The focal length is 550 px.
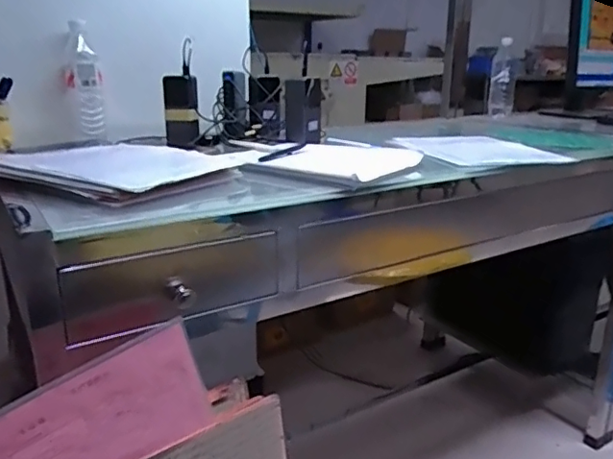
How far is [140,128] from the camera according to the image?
116.7 cm

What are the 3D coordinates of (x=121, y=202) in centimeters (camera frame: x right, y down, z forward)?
(-21.1, -3.1, 62.2)

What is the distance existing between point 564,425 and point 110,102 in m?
1.36

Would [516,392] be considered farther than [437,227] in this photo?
Yes

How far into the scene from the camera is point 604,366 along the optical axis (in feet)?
4.24

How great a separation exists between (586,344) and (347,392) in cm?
68.5

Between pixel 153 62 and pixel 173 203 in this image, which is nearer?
pixel 173 203

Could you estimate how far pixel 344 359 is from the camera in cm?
173.0

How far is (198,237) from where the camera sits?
0.64 metres

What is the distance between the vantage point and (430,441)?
52.03 inches

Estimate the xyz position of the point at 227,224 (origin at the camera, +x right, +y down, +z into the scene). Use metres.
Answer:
(-0.095, -0.006, 0.655)

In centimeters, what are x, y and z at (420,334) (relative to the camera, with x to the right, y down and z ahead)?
(37.4, 34.5, 179.0)

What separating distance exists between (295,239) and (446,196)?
0.26 meters

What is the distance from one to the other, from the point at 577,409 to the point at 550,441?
0.12m

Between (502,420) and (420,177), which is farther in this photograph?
(502,420)

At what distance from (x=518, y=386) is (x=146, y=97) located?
3.951 ft

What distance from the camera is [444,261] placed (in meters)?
0.91

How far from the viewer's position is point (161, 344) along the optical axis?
58.2 cm

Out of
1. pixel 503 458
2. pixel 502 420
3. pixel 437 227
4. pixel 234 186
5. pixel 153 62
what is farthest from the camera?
pixel 502 420

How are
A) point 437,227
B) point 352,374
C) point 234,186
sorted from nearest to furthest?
1. point 234,186
2. point 437,227
3. point 352,374

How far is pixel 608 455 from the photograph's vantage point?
4.291ft

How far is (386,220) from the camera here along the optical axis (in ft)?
2.67

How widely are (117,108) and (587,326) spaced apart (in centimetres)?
132.0
